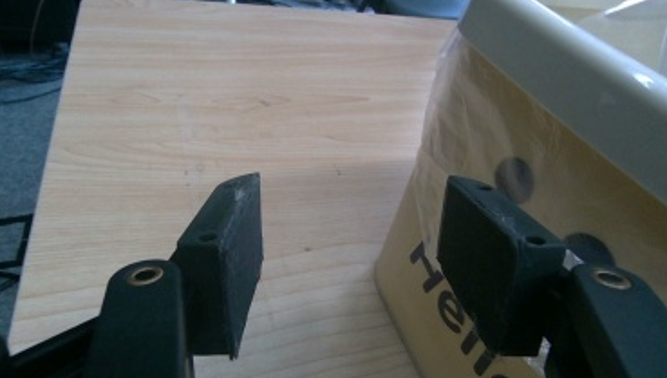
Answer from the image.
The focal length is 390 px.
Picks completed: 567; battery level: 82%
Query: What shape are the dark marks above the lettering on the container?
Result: Round dots
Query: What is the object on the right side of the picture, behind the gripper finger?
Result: A tan bin with a grey rim
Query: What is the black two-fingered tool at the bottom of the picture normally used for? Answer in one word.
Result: Gripping
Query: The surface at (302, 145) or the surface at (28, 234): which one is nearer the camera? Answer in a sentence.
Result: It's the surface at (302, 145).
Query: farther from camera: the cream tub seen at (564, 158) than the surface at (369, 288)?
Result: no
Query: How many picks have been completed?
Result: 567 picks have been completed.
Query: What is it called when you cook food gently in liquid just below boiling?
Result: Simmering
